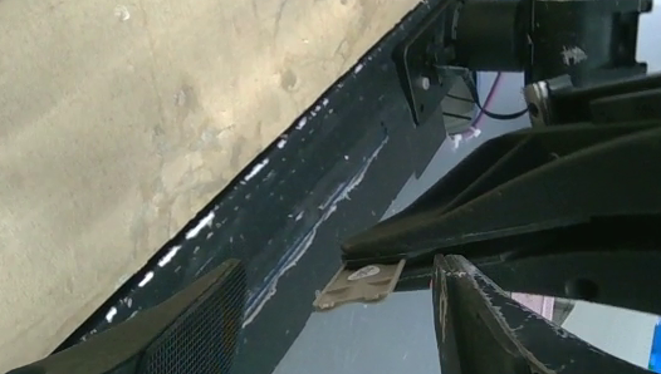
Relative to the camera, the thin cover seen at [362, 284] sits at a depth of 17.8 centimetres.
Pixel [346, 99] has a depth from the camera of 35.8 centimetres.
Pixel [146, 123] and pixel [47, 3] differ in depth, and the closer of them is pixel [47, 3].
